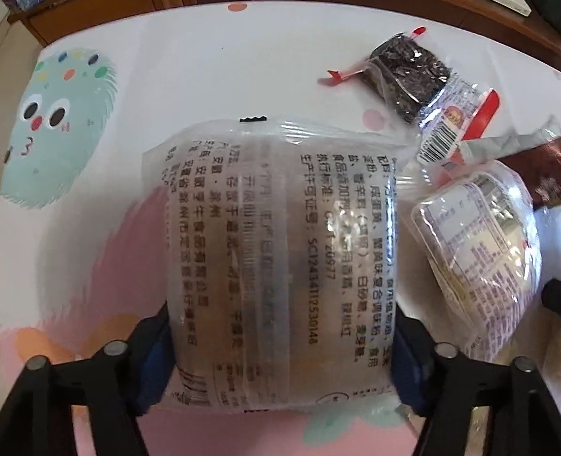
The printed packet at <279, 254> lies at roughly 3.0 in from the camera.
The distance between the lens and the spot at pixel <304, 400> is 3.2 in.
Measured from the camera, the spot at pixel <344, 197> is 3.1 in away.
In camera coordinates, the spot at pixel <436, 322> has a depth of 4.7 in.
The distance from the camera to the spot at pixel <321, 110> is 5.2 in.
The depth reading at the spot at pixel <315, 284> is 3.0 in.
